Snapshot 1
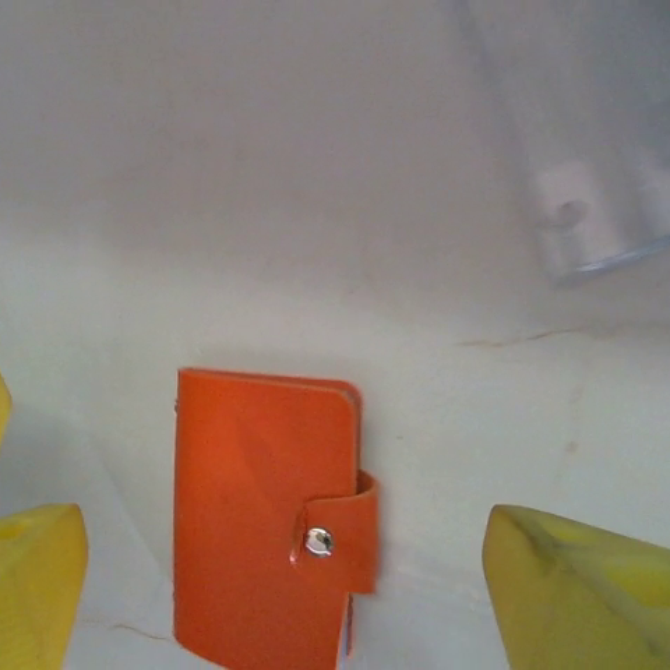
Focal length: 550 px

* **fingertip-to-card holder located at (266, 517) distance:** 4.0 inches
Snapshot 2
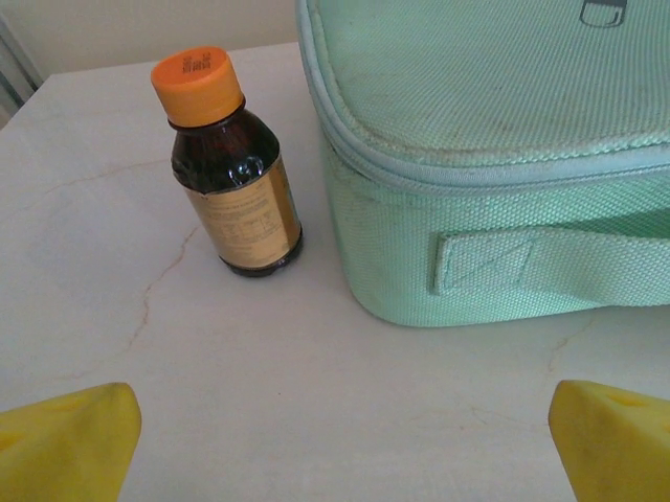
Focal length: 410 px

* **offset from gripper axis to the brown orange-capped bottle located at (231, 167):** Left: 1.7 inches; up: 1.3 inches
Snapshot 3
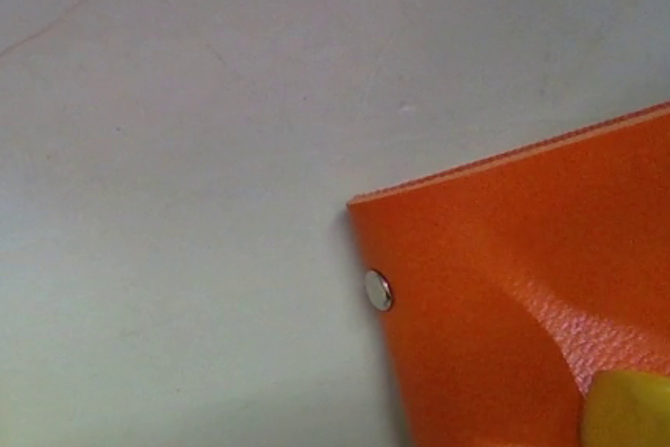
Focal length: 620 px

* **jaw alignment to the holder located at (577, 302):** Right: 1.8 inches; up: 0.6 inches
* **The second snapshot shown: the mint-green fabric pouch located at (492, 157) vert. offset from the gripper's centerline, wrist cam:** Up: 1.8 inches
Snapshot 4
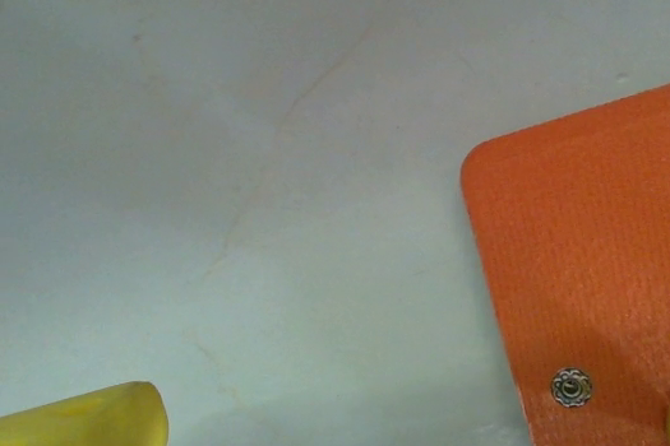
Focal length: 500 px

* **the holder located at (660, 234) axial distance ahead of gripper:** 0.6 inches
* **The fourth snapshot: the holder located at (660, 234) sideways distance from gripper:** Right: 1.9 inches
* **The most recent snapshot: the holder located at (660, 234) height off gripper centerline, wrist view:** Up: 1.1 inches
